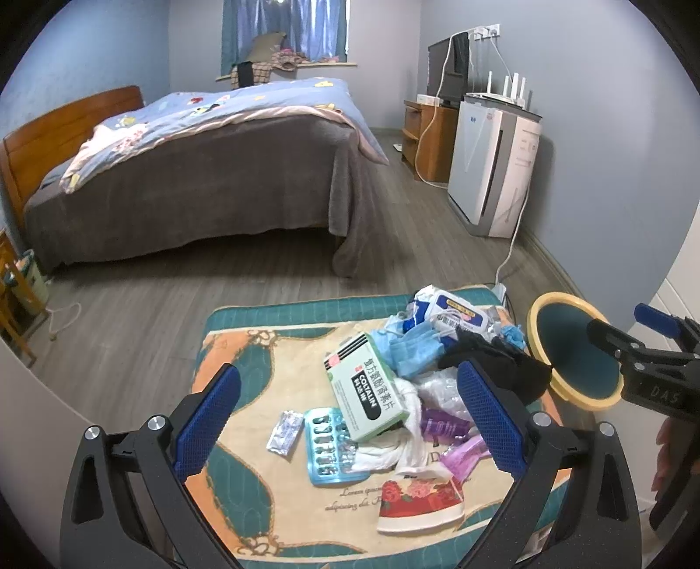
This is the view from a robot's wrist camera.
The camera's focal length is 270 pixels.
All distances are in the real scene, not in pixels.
How far is the point at column 179, row 99 away from the point at column 222, row 272? Roughly is fine. Don't use digits. Answer: Seventy-one inches
What's the camera's distance to the point at column 222, row 272? Roughly is fine. Don't use digits. Answer: Thirty-four inches
What is the true 3D distance from the point at column 362, row 225 to the point at column 259, row 443? Roughly is fine. Don't use digits. Answer: Twenty-eight inches
what depth is the point at column 362, row 225 at
Roughly is fine. Don't use digits. Answer: Thirty-three inches
Need depth of the point at column 579, row 330 from the camera. Roughly is fine. Don't use digits. Answer: Seventeen inches
